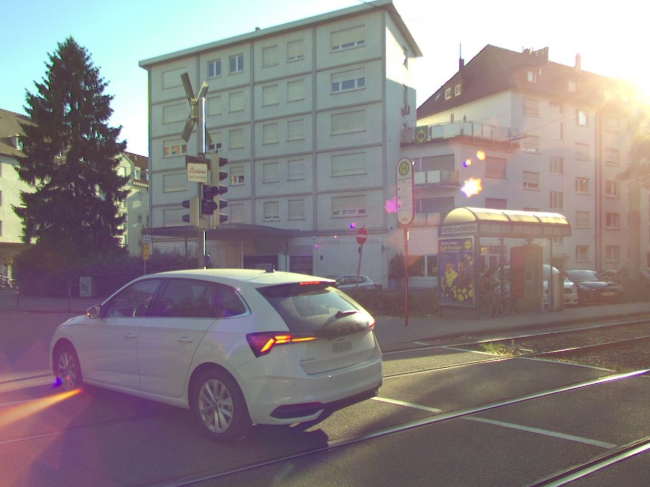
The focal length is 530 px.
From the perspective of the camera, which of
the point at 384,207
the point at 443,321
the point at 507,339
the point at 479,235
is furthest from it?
the point at 384,207

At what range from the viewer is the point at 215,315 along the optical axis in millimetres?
4406

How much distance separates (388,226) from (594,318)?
2268 cm

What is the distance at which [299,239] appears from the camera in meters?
39.1

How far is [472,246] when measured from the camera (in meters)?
14.3

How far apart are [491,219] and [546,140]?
33142 millimetres

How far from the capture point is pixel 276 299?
4.14 meters

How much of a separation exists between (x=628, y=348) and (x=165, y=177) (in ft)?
131

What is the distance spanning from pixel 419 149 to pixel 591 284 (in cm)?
2080

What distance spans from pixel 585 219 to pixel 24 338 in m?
45.7

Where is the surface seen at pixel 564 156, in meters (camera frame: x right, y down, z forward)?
(19.14, -6.84, 45.38)

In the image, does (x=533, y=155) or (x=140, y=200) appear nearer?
(x=533, y=155)

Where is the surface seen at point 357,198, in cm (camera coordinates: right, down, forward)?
(220, -305, 3761)

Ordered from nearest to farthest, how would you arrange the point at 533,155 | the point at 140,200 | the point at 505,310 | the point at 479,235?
the point at 479,235, the point at 505,310, the point at 533,155, the point at 140,200

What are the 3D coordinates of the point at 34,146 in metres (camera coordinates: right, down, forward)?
(-16.75, -5.51, 29.03)

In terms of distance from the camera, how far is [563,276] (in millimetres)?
17410

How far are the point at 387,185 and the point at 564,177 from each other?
56.1ft

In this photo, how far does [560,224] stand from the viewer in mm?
16148

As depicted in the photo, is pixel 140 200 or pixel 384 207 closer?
pixel 384 207

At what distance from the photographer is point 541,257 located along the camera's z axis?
16839mm

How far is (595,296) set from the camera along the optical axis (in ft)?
68.7

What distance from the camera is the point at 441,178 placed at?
39086 mm

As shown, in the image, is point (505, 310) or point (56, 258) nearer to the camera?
point (505, 310)
